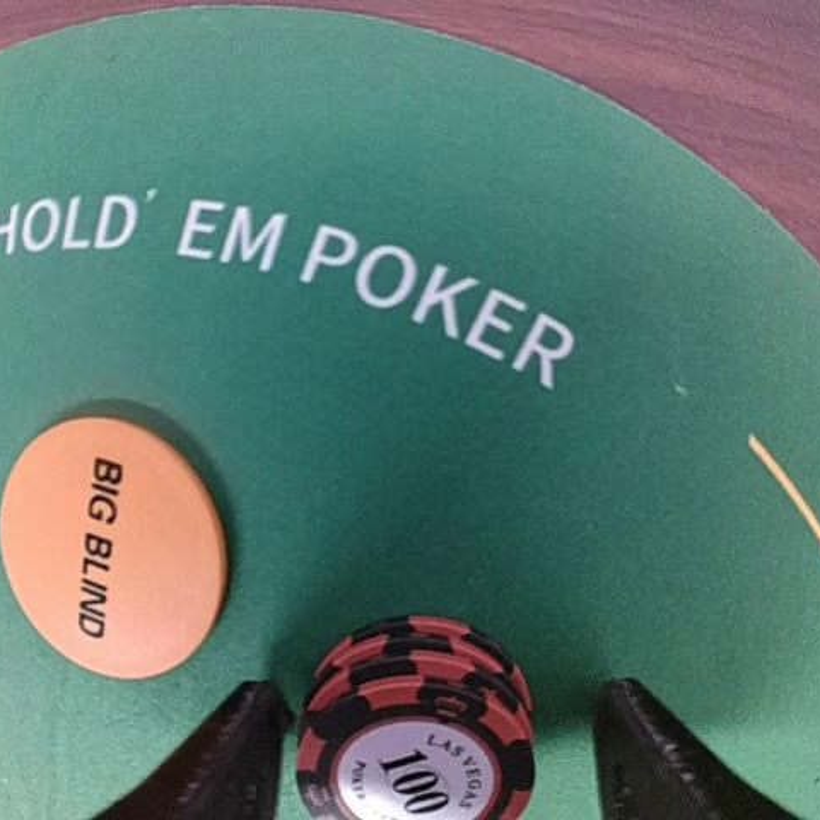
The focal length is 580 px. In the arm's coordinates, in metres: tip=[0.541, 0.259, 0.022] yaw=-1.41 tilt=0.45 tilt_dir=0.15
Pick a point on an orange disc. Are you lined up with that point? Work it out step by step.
Orange disc: at (110, 530)
Where the gripper would land: (438, 716)
Offset right in the picture ≈ -0.057 m
Offset up in the picture ≈ 0.034 m
Picture right, in the arm's axes = (cos(yaw), sin(yaw)) = (cos(-1.41), sin(-1.41)) = (0.160, -0.987)
Picture up, in the arm's axes = (-sin(yaw), cos(yaw)) = (0.987, 0.160)
Move = offset right · picture right + offset up · picture up = -0.057 · (0.160, -0.987) + 0.034 · (0.987, 0.160) = (0.024, 0.062) m
New position = tip + move = (0.541, 0.259) + (0.024, 0.062) = (0.565, 0.321) m
Distance to move = √(0.024² + 0.062²) = 0.066 m
Lined up (within 0.02 m)? 0.066 ≥ 0.02, so no
